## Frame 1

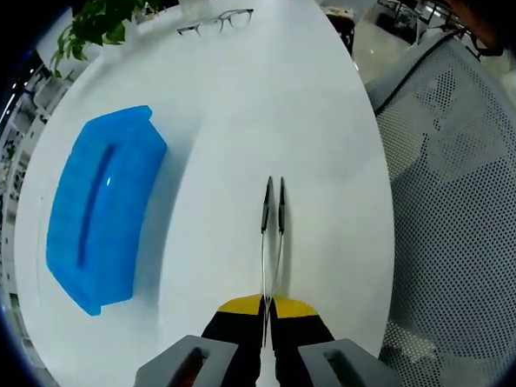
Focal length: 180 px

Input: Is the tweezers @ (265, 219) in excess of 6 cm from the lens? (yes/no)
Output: yes
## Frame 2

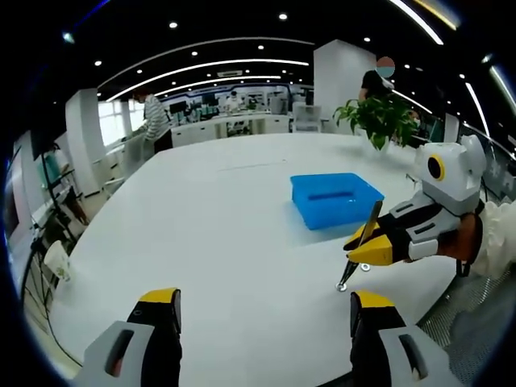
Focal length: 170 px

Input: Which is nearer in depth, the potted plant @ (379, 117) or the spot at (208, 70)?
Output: the potted plant @ (379, 117)
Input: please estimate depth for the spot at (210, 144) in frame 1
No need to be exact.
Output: approx. 16 cm
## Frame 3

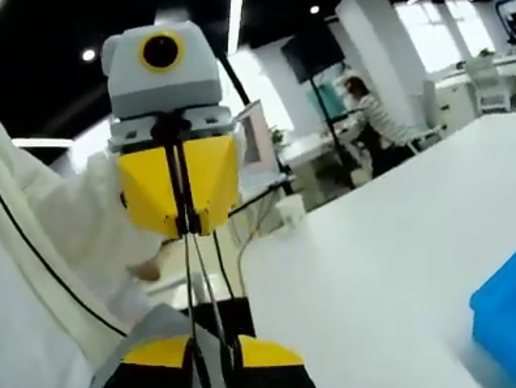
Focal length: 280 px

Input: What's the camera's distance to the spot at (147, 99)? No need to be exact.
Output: approx. 16 cm
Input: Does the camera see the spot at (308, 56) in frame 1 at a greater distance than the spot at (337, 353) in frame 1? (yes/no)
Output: yes
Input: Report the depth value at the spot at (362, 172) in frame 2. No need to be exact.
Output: approx. 50 cm
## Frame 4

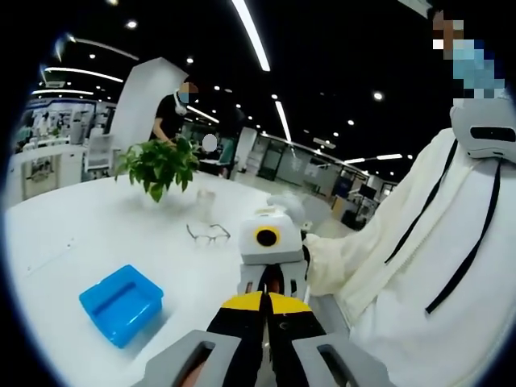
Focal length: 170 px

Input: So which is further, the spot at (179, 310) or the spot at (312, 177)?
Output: the spot at (312, 177)
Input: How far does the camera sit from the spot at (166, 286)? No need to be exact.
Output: approx. 33 cm
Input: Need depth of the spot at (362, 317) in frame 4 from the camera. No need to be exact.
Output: approx. 19 cm
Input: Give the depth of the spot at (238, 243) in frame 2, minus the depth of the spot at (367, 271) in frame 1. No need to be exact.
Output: 15 cm
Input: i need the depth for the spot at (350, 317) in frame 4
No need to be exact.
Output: approx. 22 cm
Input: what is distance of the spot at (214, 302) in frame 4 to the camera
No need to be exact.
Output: approx. 35 cm
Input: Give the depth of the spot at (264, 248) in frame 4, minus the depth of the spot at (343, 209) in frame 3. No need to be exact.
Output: -50 cm
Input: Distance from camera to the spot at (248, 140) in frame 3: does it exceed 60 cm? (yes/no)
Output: yes
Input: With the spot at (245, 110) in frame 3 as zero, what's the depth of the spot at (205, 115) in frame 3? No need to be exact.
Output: approx. -72 cm
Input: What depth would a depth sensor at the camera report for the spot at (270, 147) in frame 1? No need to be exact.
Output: approx. 16 cm
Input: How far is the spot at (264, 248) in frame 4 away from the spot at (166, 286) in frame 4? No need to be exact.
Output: approx. 31 cm
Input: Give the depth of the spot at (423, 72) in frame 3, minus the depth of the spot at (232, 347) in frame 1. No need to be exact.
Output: 351 cm
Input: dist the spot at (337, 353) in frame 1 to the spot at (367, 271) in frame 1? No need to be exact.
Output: approx. 9 cm
